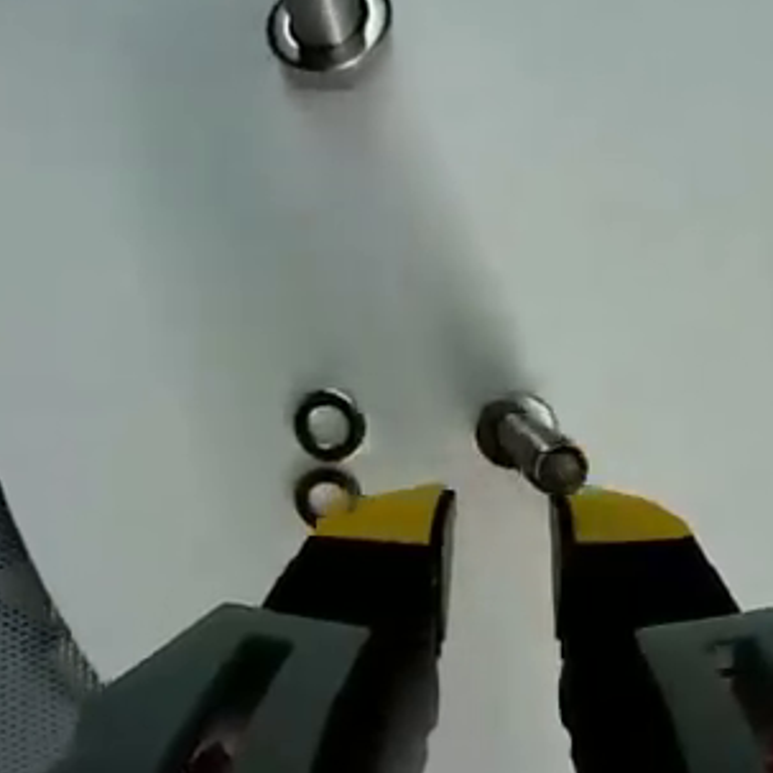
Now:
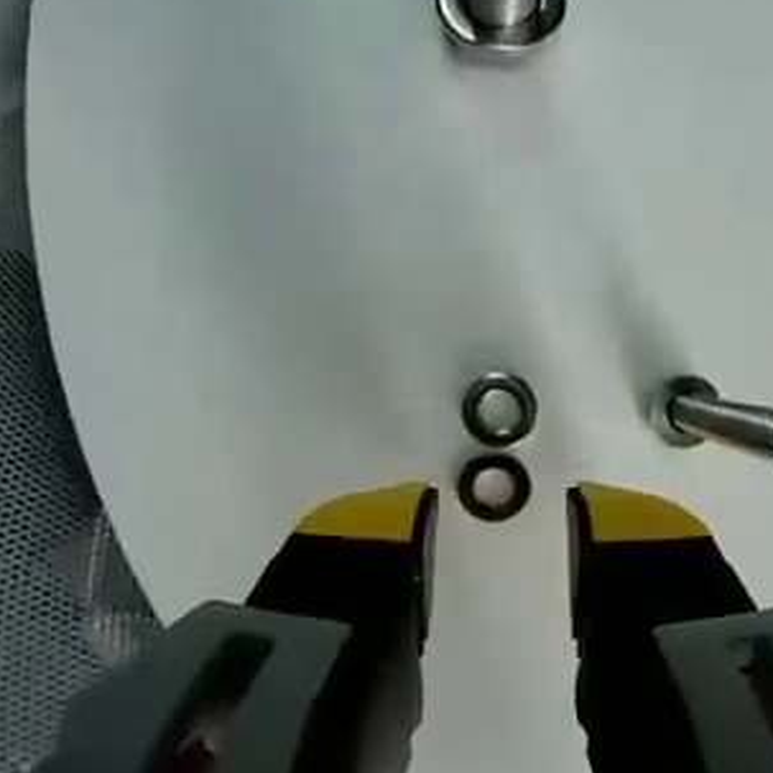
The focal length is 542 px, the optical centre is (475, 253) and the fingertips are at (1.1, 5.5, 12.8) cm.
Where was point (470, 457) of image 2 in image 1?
[305, 471]
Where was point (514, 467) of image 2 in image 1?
[345, 481]
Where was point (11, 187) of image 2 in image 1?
out of view
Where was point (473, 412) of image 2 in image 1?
[304, 427]
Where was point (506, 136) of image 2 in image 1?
[342, 155]
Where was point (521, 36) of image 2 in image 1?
[347, 56]
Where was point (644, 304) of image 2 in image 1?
[479, 319]
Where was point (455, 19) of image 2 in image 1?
[284, 41]
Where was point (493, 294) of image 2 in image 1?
[325, 312]
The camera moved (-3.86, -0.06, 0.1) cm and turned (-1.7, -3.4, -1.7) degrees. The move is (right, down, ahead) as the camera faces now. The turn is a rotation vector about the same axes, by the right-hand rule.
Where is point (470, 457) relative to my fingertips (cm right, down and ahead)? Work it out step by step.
Same point in image 1: (305, 471)
Lens distortion: too large to triangulate
Depth ~ 13.8 cm
Right of the camera ~ -0.1 cm
Down from the camera ~ 5.5 cm
Offset = (right, down, depth) - fingertips = (-0.1, 5.5, 13.8) - (1.1, 5.5, 12.8) = (-1.2, 0.0, 1.0) cm
If I closed now, would that point be between the fingertips? maybe
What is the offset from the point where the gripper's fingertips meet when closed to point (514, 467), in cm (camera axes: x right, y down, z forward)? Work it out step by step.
Same point in image 1: (345, 481)
Lens distortion: too large to triangulate
Depth ~ 13.6 cm
Right of the camera ~ 1.0 cm
Down from the camera ~ 5.7 cm
Offset = (right, down, depth) - fingertips = (1.0, 5.7, 13.6) - (1.1, 5.5, 12.8) = (-0.1, 0.2, 0.8) cm
If I closed now, would that point be between the fingertips? maybe
